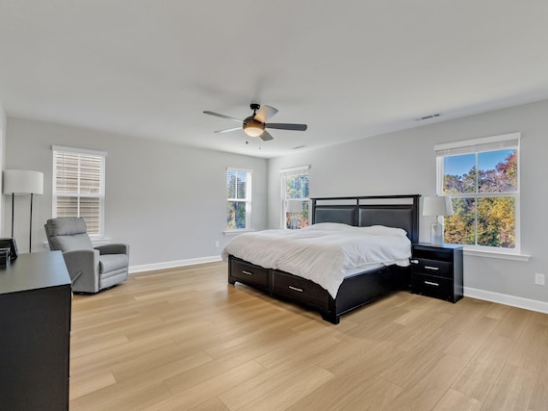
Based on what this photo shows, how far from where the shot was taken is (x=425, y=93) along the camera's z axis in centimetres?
317

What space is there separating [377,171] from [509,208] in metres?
1.87

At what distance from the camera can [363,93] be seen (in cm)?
317

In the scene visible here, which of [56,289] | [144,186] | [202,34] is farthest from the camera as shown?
[144,186]

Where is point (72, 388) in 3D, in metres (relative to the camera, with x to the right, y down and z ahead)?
(-1.34, 1.21, 1.78)

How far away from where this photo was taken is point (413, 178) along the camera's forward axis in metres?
4.48

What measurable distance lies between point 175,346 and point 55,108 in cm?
342

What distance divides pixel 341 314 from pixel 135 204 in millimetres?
3980

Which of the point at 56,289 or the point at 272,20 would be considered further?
the point at 272,20

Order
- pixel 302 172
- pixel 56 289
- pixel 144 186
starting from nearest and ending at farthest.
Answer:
pixel 56 289 → pixel 144 186 → pixel 302 172

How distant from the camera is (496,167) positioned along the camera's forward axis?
3.80m

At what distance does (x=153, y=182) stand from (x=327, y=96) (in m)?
3.62

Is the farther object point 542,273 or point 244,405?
point 542,273

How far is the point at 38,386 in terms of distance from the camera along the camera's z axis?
104 centimetres

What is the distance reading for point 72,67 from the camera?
8.19 feet

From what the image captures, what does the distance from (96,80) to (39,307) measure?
254 centimetres

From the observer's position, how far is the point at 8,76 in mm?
2647

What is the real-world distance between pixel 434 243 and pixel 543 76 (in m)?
2.22

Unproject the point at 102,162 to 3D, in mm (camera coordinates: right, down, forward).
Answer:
(-2971, -750, 4650)

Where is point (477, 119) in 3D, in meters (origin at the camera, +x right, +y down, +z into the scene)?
(2.78, -1.18, 3.90)

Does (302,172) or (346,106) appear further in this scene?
(302,172)

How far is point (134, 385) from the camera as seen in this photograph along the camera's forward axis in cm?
183

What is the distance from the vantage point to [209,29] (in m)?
1.99
